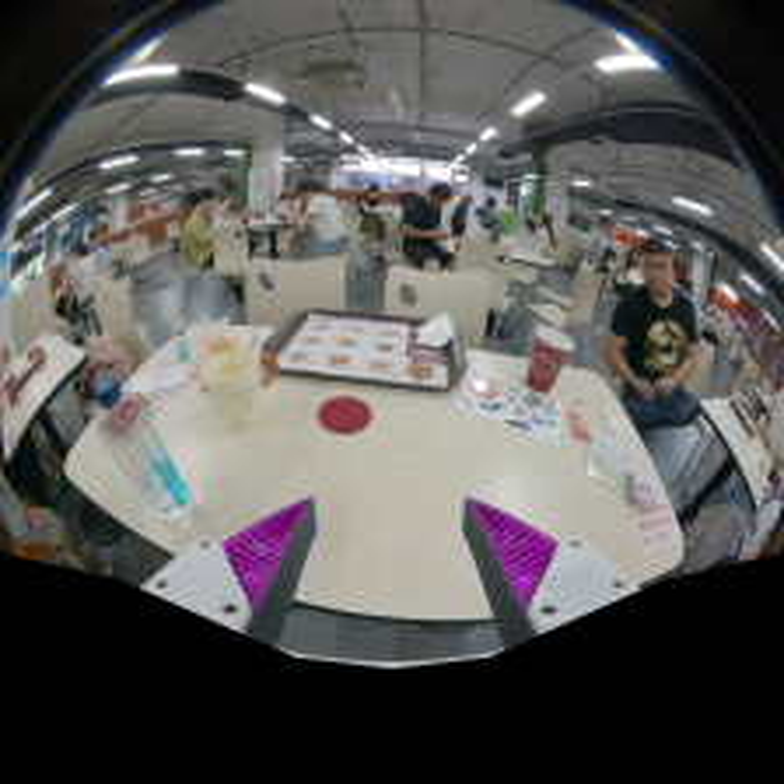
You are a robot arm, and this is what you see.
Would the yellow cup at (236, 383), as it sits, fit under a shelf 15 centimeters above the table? Yep
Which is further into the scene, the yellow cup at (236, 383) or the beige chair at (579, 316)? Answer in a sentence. The beige chair sits farther back.
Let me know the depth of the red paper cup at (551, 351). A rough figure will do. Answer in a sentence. I'd say 54 centimeters.
